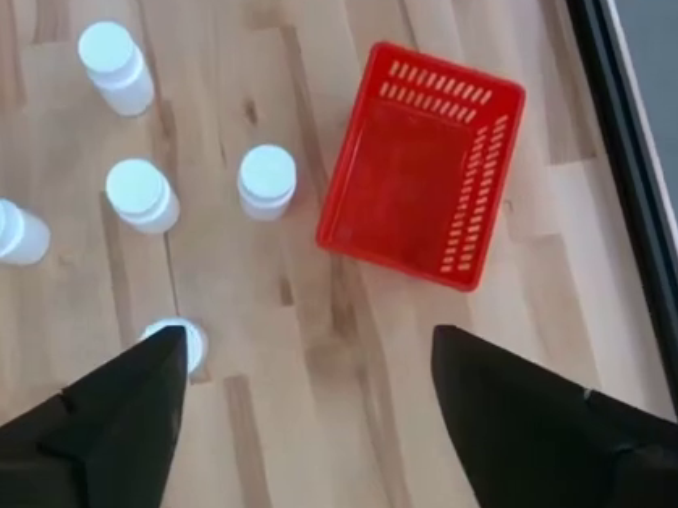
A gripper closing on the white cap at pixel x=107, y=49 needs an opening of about 4 cm.
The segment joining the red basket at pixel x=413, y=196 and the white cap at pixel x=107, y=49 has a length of 25 cm.
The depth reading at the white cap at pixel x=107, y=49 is 34 cm.
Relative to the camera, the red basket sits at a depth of 41 cm.
